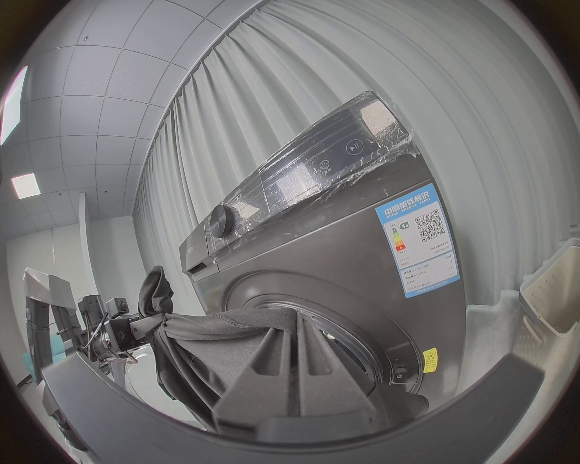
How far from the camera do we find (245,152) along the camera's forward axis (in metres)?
0.893

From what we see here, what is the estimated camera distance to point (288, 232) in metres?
0.206

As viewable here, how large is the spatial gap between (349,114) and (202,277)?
439mm

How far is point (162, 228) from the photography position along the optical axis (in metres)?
1.650

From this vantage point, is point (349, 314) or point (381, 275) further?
point (349, 314)

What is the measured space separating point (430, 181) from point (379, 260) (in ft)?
0.323

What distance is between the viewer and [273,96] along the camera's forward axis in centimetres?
74.5

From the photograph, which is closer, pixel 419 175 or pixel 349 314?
pixel 419 175

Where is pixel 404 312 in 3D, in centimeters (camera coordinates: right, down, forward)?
(13.7, 9.5, 14.9)

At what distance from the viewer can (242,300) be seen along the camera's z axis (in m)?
0.309

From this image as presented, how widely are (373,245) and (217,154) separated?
1181 mm

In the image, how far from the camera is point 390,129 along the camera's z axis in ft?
0.397

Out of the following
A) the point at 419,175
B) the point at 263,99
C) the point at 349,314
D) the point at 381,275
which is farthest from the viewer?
the point at 263,99

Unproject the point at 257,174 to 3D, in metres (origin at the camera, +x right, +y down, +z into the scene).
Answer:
(-0.049, -0.086, 0.225)

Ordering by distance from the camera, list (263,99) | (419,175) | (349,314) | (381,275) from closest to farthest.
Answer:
1. (419,175)
2. (381,275)
3. (349,314)
4. (263,99)

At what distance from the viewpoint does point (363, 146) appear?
0.454 feet

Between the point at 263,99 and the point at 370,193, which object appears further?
the point at 263,99

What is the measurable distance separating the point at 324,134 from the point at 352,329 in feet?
0.854

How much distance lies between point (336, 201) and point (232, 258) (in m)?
0.206

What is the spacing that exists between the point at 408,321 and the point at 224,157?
119.3 centimetres

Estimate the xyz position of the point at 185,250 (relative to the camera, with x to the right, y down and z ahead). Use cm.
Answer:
(-29.2, 5.1, 38.9)

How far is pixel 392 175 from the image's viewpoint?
0.135 meters

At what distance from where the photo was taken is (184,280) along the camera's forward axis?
1.549m
